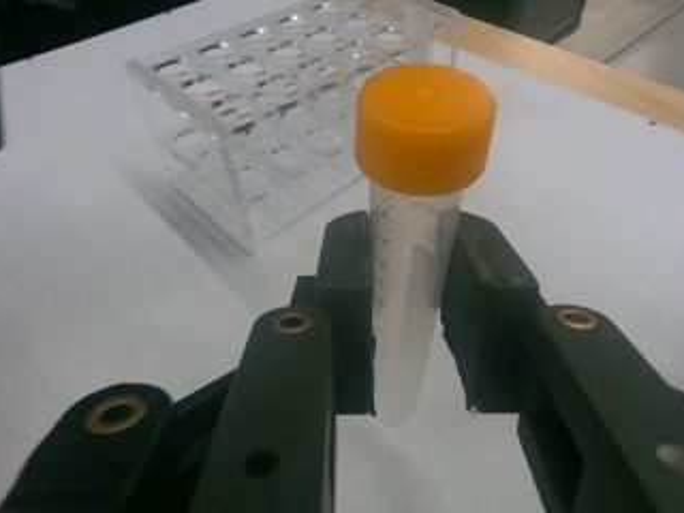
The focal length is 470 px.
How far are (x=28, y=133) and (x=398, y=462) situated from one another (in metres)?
0.311

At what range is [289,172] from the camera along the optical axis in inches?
9.19

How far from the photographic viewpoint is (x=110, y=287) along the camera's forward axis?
0.745ft

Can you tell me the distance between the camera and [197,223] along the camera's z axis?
0.832 feet

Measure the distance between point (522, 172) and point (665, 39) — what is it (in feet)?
7.301

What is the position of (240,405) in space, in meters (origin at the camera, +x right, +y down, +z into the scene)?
(-0.012, 0.018, 0.057)

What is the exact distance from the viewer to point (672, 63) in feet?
5.692

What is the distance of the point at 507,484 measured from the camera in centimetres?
16.0

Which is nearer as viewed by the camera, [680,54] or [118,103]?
[118,103]

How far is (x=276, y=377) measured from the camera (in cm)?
6.2

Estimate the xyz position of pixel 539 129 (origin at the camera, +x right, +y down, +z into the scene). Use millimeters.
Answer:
(131, -84, 298)

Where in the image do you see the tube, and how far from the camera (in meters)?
(417, 214), 0.069 meters

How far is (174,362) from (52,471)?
0.505 feet

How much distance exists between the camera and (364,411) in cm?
8.1

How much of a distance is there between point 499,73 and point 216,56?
8.59 inches

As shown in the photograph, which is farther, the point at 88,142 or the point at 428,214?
the point at 88,142

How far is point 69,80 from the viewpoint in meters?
0.362

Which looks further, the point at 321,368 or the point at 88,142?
the point at 88,142
